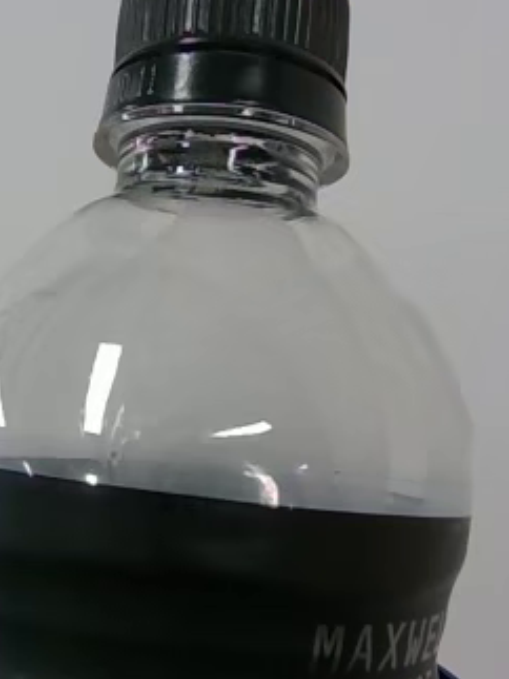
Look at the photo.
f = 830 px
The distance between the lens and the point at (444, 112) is 392 millimetres.
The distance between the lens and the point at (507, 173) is 386 millimetres.
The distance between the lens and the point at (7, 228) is 461 millimetres.
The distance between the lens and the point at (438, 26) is 395 millimetres.
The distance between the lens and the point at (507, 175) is 386 millimetres.
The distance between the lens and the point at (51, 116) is 444 millimetres.
